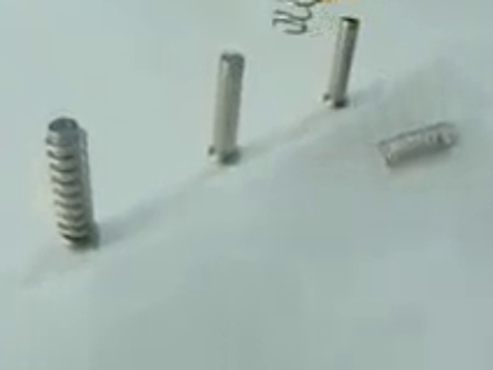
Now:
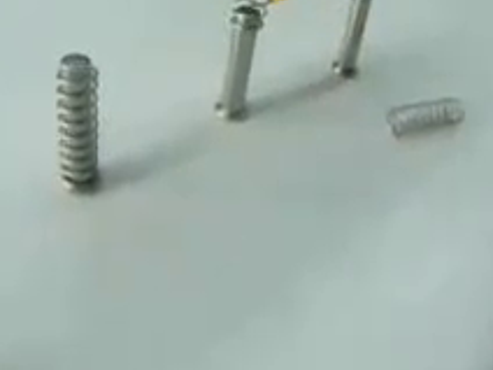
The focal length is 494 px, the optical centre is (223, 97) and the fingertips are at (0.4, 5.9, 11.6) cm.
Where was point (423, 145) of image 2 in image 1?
[417, 172]
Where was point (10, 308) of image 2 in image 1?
[13, 362]
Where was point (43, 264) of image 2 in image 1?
[43, 320]
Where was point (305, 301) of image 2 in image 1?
[303, 340]
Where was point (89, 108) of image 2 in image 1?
[80, 168]
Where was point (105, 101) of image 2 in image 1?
[93, 159]
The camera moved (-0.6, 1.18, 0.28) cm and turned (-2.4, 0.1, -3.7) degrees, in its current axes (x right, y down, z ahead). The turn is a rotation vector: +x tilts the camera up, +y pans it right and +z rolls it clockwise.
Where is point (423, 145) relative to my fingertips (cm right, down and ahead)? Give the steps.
Same point in image 1: (417, 172)
Lens distortion: too large to triangulate
Depth by eye ~ 25.6 cm
Right of the camera ~ 11.0 cm
Down from the camera ~ 2.6 cm
From the fingertips = (right, down, depth) - fingertips = (11.0, 2.6, 25.6) - (0.4, 5.9, 11.6) = (10.6, -3.3, 14.0) cm
Between the fingers? no
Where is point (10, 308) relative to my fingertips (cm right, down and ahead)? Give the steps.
Same point in image 1: (13, 362)
Lens distortion: too large to triangulate
Depth by eye ~ 14.5 cm
Right of the camera ~ -7.2 cm
Down from the camera ~ 7.1 cm
From the fingertips = (right, down, depth) - fingertips = (-7.2, 7.1, 14.5) - (0.4, 5.9, 11.6) = (-7.6, 1.2, 2.9) cm
Between the fingers? no
